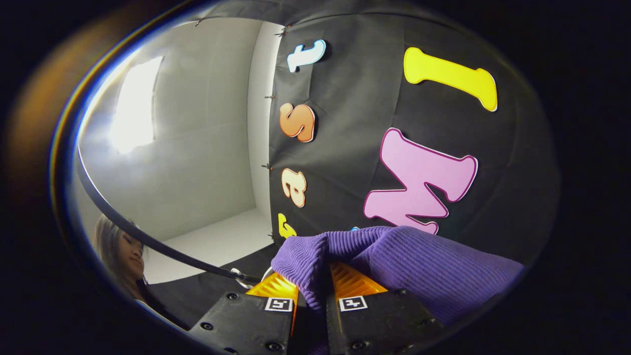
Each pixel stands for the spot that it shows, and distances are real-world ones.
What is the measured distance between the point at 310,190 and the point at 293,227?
16.14 inches

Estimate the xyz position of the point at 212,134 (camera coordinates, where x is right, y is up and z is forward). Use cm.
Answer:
(-132.7, 64.1, 170.5)

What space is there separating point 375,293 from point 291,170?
82.2 cm

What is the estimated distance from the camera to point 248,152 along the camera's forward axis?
7.270ft

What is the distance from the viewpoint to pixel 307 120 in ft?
2.175

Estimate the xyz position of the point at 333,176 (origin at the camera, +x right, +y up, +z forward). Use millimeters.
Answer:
(69, 2, 626)

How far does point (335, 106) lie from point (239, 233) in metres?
2.243

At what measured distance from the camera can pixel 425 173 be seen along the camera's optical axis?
34.4 cm

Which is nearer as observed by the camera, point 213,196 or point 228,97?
point 228,97

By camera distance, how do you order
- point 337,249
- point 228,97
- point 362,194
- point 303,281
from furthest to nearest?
point 228,97, point 362,194, point 337,249, point 303,281

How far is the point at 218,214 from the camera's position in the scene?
7.159 feet

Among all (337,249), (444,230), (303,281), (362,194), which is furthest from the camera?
(362,194)

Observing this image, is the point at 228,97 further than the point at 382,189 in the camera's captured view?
Yes

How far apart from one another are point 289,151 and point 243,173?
1748mm

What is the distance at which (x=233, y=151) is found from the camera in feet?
6.689

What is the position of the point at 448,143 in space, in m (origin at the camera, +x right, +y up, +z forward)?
(0.321, 0.095, 0.280)

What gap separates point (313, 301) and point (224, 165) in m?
2.339

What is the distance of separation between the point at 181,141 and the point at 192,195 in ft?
2.781

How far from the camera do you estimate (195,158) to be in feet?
5.338

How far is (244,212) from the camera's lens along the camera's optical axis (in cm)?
241.1

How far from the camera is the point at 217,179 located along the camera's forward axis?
1.991 m

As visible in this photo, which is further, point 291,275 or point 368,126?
point 368,126

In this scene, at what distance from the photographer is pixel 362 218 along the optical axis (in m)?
0.556
